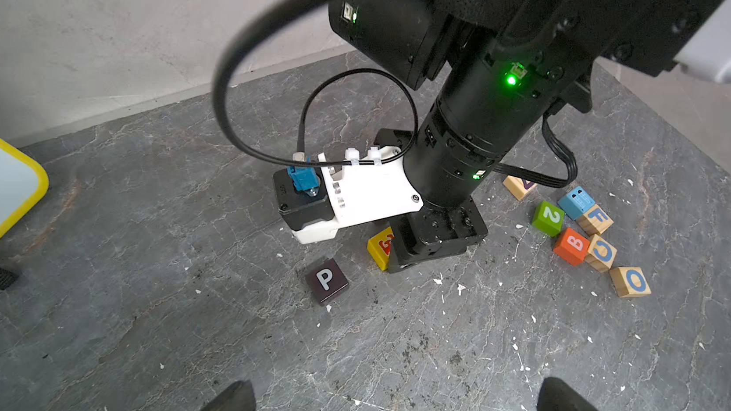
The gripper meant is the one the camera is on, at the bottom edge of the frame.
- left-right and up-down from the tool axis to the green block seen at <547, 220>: Right by 17.7cm; down by 5.5cm
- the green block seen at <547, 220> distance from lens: 34.4cm
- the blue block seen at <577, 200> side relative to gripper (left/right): Right
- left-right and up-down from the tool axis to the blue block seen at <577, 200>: Right by 22.2cm; down by 4.2cm
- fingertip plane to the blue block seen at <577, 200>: 27.7cm
